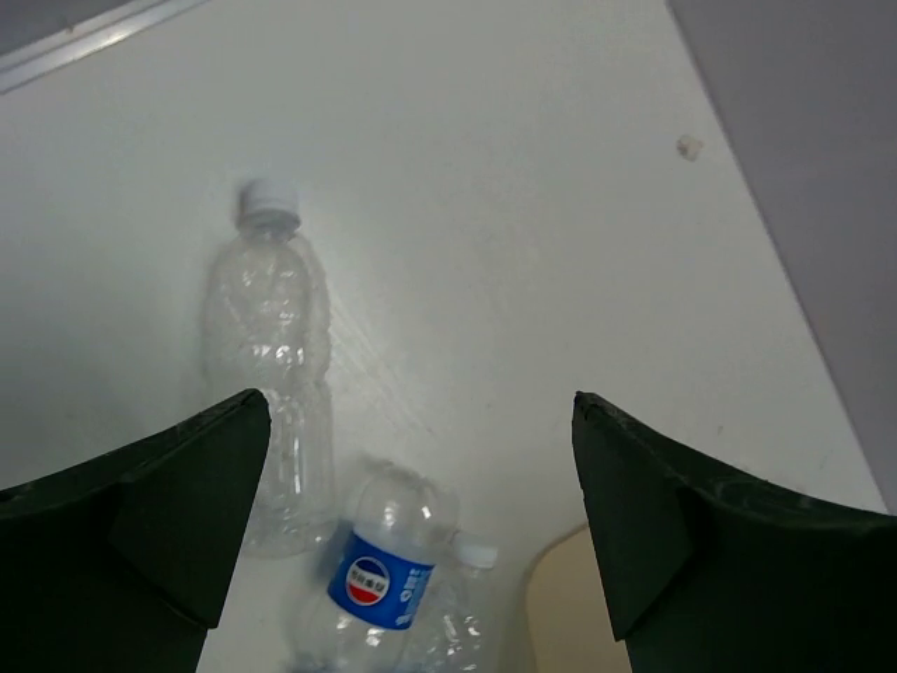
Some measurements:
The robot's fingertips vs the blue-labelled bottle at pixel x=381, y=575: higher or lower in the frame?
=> higher
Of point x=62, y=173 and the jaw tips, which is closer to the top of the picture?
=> point x=62, y=173
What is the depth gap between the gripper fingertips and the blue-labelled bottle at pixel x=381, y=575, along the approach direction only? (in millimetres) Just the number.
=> 15
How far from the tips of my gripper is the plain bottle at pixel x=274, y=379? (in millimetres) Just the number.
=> 218
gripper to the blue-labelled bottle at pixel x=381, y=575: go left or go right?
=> left
